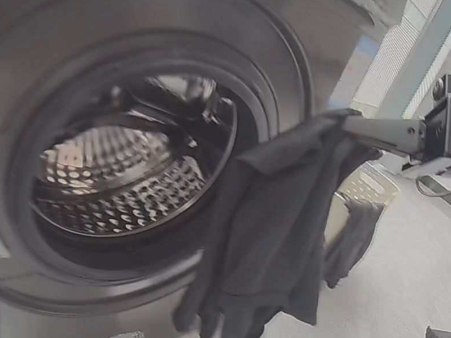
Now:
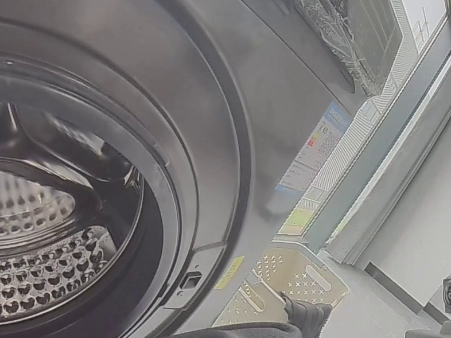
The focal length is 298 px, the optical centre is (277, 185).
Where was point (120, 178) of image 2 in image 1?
[200, 115]
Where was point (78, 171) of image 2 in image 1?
[168, 114]
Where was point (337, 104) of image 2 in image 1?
[366, 37]
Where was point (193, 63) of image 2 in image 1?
[269, 33]
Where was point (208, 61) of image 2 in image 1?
[278, 30]
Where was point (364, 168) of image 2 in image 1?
[411, 79]
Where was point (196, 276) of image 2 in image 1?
hidden
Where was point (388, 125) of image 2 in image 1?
[431, 34]
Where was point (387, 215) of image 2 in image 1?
hidden
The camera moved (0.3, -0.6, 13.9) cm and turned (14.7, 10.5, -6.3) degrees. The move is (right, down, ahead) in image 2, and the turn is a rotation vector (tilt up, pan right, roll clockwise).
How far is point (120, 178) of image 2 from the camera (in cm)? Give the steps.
In image 1: (200, 115)
Lens distortion: too large to triangulate
Estimated depth ~ 53.2 cm
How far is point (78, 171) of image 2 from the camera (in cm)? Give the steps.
In image 1: (168, 114)
Lens distortion: too large to triangulate
Estimated depth ~ 46.1 cm
